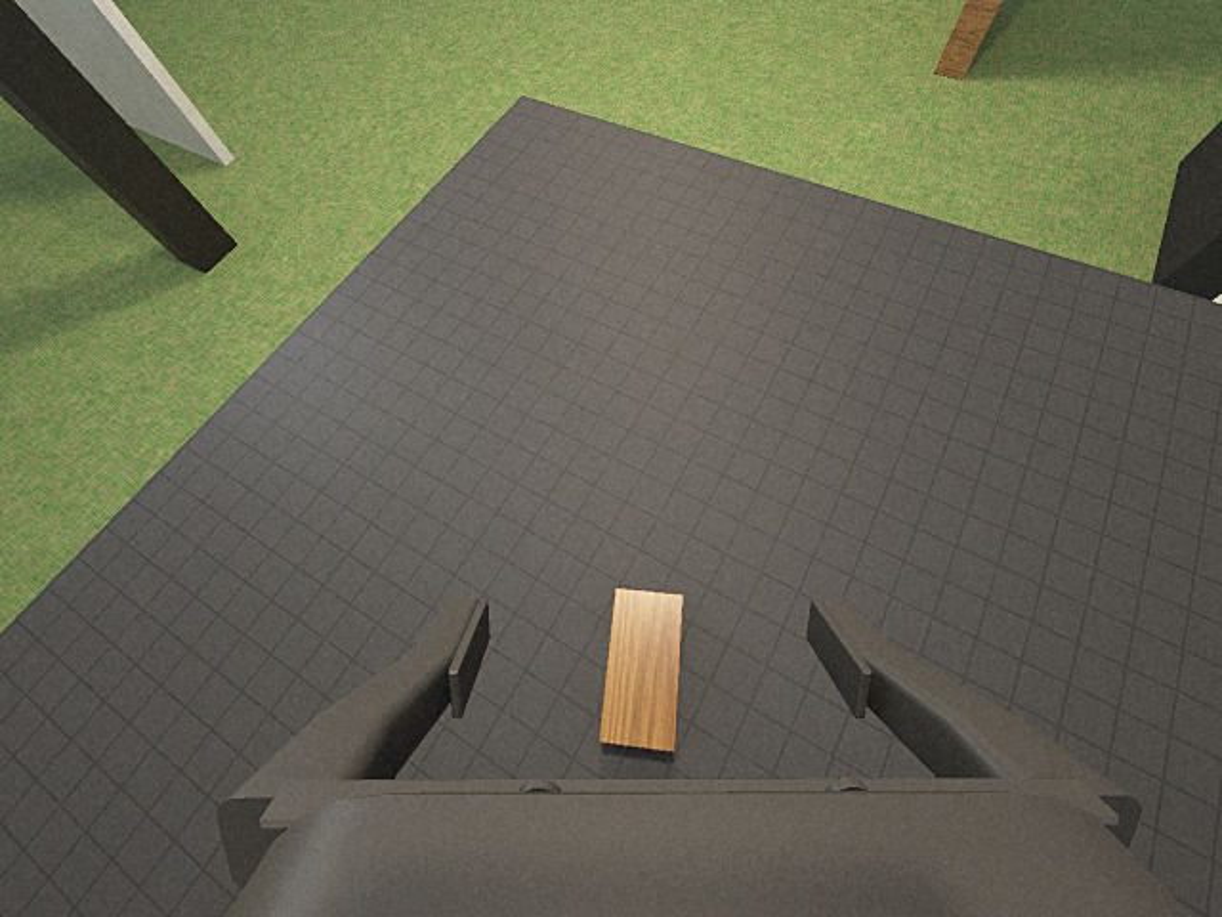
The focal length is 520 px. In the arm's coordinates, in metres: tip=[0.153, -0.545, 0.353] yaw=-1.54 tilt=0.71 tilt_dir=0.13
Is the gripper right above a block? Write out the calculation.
Block: at (642, 671)
Where the gripper would land, going straight down: (651, 670)
Gap right in the image ≈ -0.006 m
Gap up in the image ≈ 0.000 m
Image right, in the arm's axes = (cos(yaw), sin(yaw)) = (cos(-1.54), sin(-1.54)) = (0.031, -1.000)
Image up, in the arm's axes = (-sin(yaw), cos(yaw)) = (1.000, 0.031)
Move = gap right × image right + gap up × image up = -0.006 × (0.031, -1.000) + 0.000 × (1.000, 0.031) = (0.000, 0.006) m
New position = tip + move = (0.153, -0.545) + (0.000, 0.006) = (0.153, -0.539) m
Length of the move = √(0.000² + 0.006²) = 0.006 m
Lined up (within 0.02 m)? 0.006 < 0.02, so yes
